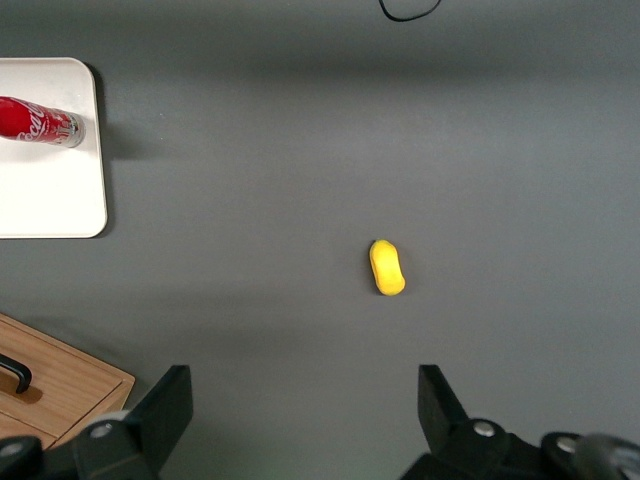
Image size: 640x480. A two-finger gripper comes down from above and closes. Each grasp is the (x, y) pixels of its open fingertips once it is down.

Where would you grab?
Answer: [[366, 271], [403, 261]]

